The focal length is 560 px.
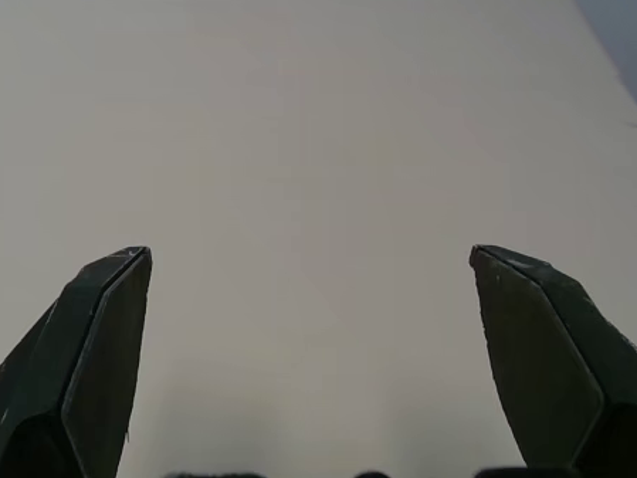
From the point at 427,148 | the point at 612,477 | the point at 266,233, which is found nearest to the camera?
the point at 612,477

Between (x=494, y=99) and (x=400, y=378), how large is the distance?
0.253 meters

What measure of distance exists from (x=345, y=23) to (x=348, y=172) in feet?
0.603

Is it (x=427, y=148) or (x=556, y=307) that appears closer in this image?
(x=556, y=307)

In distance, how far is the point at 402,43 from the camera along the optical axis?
16.63 inches

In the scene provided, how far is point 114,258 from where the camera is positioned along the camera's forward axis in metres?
0.109

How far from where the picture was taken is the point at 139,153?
0.257 metres

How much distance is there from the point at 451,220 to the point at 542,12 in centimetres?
37.6

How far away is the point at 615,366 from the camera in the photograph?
0.083 metres

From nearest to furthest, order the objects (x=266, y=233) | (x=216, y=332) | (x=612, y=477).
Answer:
1. (x=612, y=477)
2. (x=216, y=332)
3. (x=266, y=233)

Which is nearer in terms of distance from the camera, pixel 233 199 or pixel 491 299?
pixel 491 299

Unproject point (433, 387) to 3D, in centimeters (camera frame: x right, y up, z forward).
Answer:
(4.2, -5.5, 21.0)

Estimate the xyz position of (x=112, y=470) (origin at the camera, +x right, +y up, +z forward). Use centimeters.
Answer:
(-3.5, -3.9, 9.2)

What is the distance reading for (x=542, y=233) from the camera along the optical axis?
11.73 inches

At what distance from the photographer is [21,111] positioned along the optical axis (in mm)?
255

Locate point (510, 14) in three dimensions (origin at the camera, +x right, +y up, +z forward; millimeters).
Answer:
(176, 207, 528)

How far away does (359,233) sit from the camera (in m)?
0.259

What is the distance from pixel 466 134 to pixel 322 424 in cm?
22.4

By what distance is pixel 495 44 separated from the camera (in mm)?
467

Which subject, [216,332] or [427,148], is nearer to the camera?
[216,332]

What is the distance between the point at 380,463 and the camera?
0.604ft

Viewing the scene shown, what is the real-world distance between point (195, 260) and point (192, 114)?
0.103 metres

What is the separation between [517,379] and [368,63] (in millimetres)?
314
